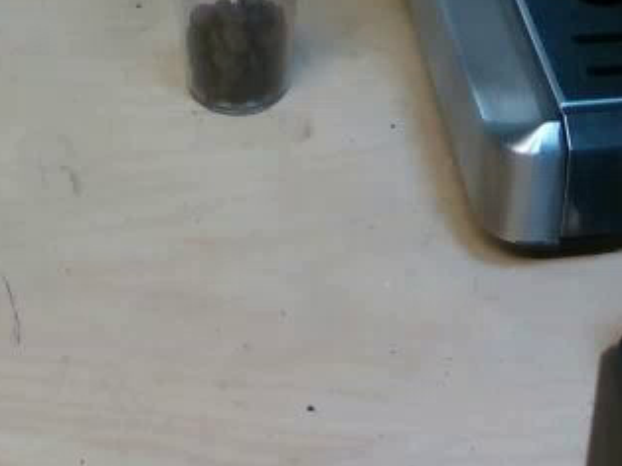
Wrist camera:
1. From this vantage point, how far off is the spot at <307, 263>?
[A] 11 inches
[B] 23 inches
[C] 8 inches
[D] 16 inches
D
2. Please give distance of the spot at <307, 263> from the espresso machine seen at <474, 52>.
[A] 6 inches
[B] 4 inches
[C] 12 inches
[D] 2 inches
B
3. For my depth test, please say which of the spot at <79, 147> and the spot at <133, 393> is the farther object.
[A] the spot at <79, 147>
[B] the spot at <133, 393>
A
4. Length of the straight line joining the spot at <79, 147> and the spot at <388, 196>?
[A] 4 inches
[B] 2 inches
A
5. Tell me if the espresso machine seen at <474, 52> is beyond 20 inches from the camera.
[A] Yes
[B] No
B
